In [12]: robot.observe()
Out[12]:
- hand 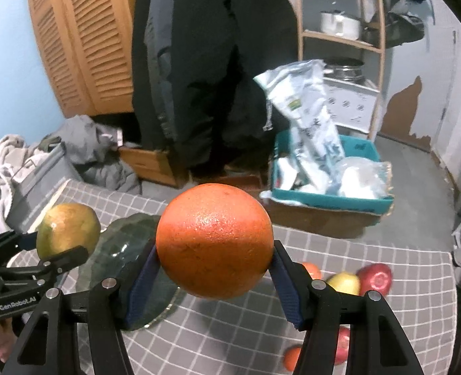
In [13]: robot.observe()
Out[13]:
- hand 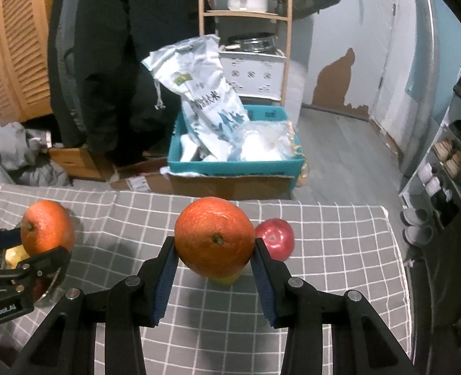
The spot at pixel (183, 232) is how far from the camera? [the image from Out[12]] Approximately 89 millimetres.
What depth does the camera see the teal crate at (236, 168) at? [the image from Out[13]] Around 500 millimetres.
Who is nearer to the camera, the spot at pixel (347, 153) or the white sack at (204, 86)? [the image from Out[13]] It's the white sack at (204, 86).
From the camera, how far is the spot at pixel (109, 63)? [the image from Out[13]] That's 399 millimetres.
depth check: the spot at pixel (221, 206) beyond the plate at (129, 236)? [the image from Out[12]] No
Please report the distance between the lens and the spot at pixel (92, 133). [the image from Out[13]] It's roughly 506 millimetres from the lens.
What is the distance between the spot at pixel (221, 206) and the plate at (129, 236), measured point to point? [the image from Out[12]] I get 377 millimetres.
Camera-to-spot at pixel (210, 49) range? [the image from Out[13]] Roughly 480 millimetres from the viewpoint.
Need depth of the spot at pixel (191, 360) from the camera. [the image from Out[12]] Close to 222 millimetres.
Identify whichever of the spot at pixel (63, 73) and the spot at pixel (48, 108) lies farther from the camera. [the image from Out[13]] The spot at pixel (48, 108) sits farther back.
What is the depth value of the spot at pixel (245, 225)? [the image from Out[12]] About 91 millimetres.
